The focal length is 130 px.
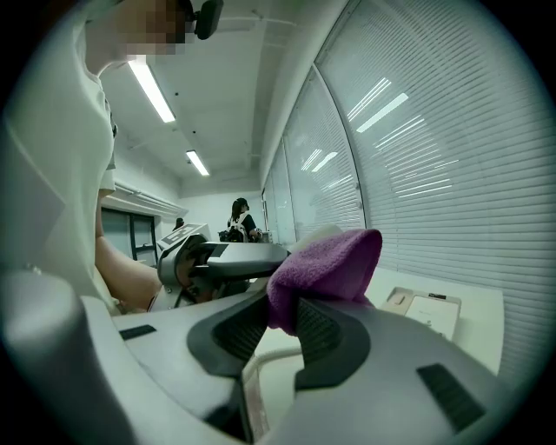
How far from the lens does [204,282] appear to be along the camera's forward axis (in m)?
0.126

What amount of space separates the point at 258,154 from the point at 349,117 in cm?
379.3

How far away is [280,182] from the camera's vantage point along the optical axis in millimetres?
2207

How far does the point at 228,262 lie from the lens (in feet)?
0.370

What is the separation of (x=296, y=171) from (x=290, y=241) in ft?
3.330

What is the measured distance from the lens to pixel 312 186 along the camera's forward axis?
3.845 ft

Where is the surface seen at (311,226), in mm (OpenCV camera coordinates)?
(321, 25, 1274)

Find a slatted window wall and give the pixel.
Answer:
(416, 156)

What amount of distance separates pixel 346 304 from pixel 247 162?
487.8cm

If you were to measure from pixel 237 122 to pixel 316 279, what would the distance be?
3617 mm

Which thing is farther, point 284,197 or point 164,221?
point 164,221

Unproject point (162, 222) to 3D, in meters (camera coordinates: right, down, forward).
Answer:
(-3.694, -0.058, 3.375)

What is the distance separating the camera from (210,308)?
0.067 meters

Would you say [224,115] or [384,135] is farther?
[224,115]

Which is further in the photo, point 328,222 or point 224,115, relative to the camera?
point 224,115

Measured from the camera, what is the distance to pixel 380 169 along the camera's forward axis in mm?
511

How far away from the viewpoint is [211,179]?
14.678 feet

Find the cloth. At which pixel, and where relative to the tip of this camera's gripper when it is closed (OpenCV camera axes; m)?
(325, 265), offset (0.039, -0.024, -0.020)

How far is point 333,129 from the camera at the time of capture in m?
0.763
